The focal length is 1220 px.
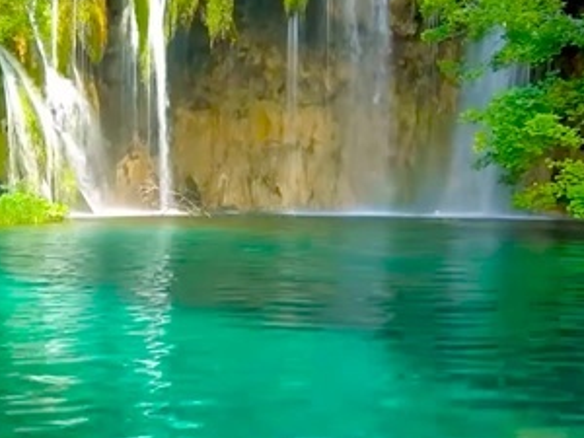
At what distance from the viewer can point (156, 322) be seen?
826cm

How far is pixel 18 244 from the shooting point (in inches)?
615

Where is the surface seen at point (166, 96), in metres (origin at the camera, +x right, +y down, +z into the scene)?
(-2.80, -2.71, 27.06)

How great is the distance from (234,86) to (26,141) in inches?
255

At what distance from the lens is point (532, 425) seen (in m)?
5.41

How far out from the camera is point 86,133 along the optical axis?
82.5 feet

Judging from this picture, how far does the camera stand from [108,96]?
1044 inches

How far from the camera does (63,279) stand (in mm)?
11045

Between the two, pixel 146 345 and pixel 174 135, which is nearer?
pixel 146 345

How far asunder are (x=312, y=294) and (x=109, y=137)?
1739 centimetres

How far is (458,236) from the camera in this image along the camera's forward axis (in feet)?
59.0

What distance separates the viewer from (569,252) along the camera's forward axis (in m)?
14.9

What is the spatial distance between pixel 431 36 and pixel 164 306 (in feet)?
27.9

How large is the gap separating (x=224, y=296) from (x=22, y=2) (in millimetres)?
15285

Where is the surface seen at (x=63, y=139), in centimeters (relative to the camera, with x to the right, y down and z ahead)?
(-458, -161, 2416)

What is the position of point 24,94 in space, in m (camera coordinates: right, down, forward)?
(-5.27, -2.46, 23.71)

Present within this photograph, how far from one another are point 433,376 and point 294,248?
351 inches

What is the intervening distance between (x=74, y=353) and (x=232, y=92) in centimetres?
2174

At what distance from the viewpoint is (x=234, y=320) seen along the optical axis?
8431mm
